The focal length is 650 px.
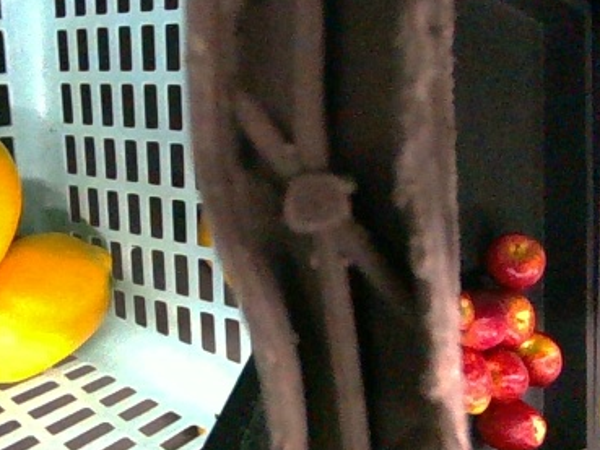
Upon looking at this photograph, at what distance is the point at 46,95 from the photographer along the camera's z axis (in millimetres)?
312

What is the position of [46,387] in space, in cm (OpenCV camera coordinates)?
(-11.9, 7.6, 29.7)

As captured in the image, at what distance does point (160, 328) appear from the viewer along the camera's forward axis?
0.310 m

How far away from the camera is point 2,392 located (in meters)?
0.289

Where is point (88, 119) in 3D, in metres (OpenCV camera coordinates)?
(-0.102, -0.051, 0.304)

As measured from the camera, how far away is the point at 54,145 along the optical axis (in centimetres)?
32.0

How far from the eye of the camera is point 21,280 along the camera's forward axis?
27.7 centimetres

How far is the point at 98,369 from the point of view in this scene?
31.2cm

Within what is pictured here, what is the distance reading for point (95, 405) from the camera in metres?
0.288

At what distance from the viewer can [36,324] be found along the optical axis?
280 millimetres

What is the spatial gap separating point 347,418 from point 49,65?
28.9 cm

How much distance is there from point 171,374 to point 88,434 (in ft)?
0.160

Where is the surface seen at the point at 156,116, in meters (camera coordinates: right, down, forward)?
(-0.063, -0.048, 0.278)

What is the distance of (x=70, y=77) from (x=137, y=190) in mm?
67

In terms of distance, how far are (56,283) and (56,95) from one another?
95 mm

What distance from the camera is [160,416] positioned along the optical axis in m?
0.285
